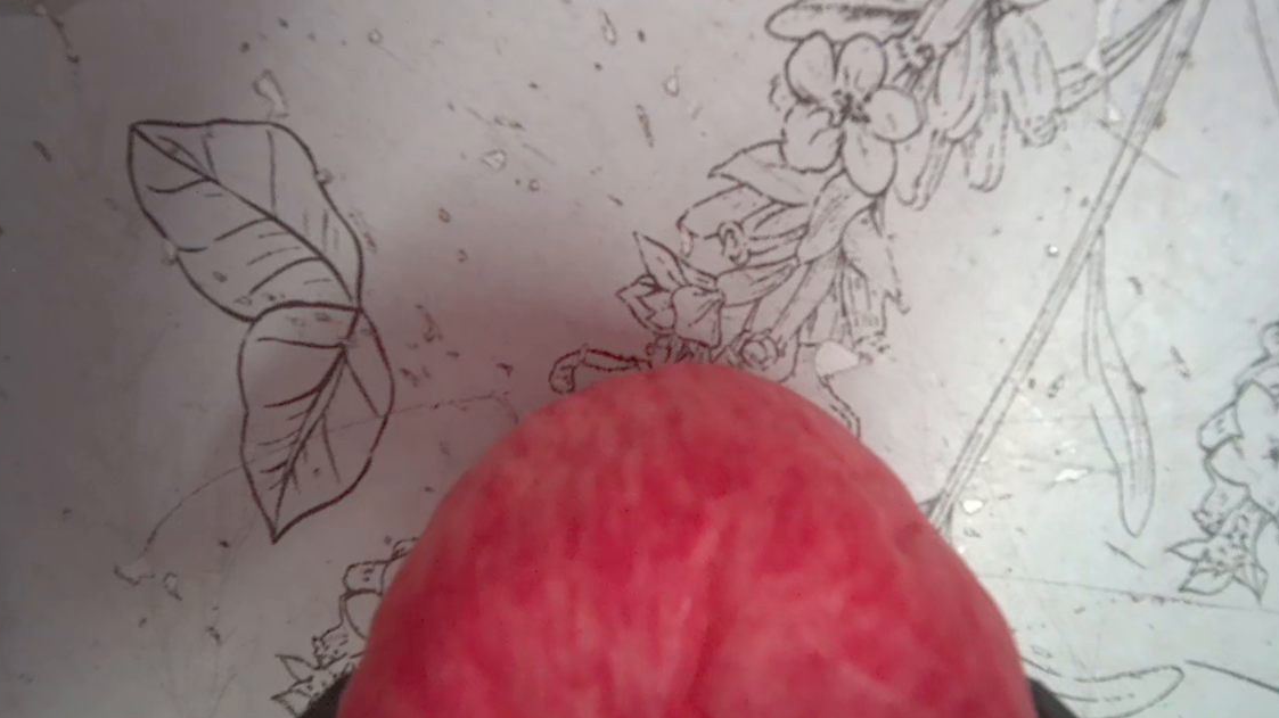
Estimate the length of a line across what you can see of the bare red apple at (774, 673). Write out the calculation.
Physical span: about 5.9 cm
Edge pixels: (354, 673), (1023, 673)
Apparent span = 1023 - 354 = 669 px
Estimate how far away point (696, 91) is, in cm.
11.6
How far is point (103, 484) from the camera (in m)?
0.128
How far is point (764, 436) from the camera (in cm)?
7.3
